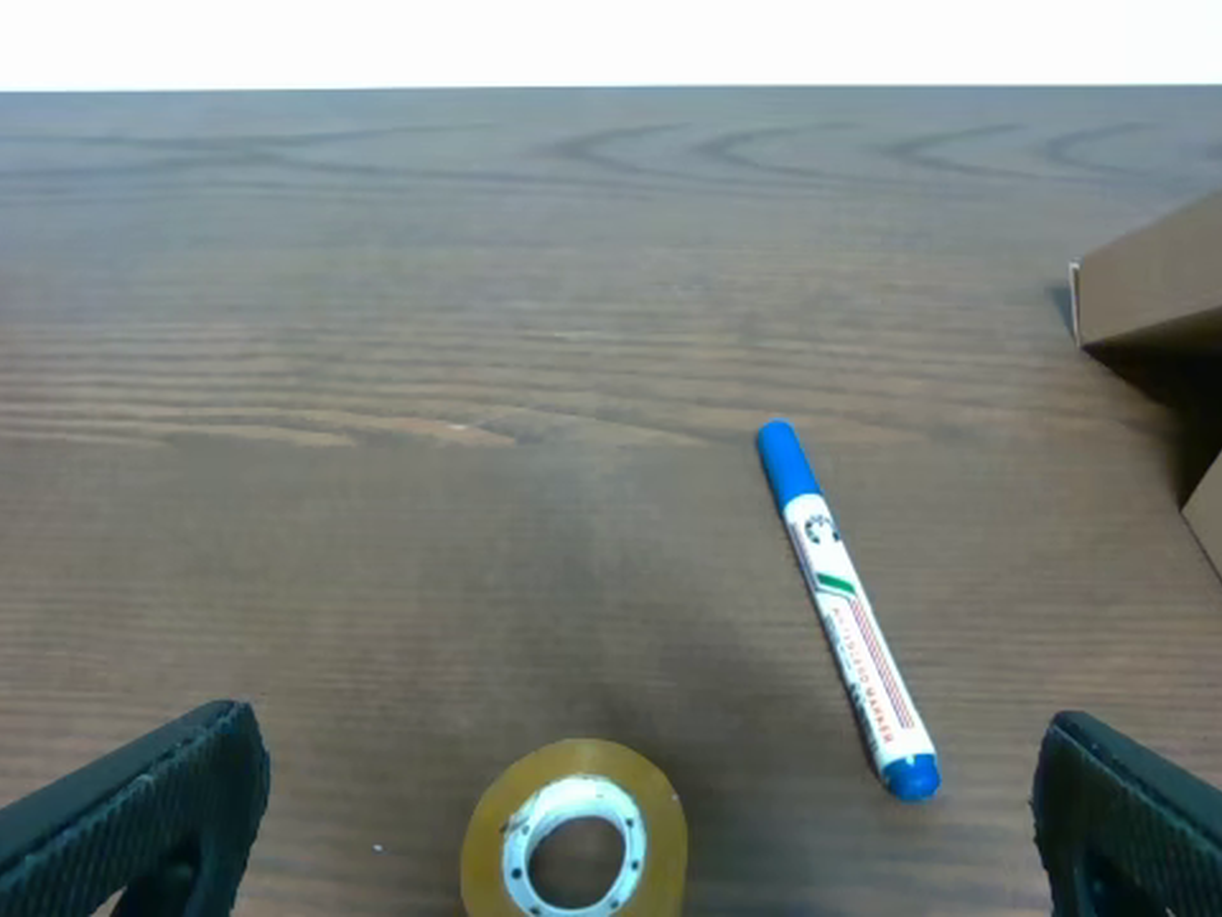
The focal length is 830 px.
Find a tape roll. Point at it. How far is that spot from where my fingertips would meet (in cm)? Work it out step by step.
Where the fingertips would meet: pixel (634, 753), depth ≈ 9.5 cm
Tape roll: pixel (581, 778), depth ≈ 21.6 cm
Ahead = object depth - fingertip depth = 21.6 - 9.5 = 12.1 cm
Right of the fingertips ≈ -1.5 cm
Down from the fingertips ≈ 4.9 cm
Straight-line distance = √(ahead² + right² + down²) = √(12.1² + (-1.5)² + 4.9²) = 13.1 cm
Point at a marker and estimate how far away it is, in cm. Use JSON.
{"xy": [887, 717], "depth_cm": 23.0}
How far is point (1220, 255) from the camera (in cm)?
27.8
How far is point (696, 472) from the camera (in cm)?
31.4
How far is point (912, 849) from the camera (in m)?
0.218
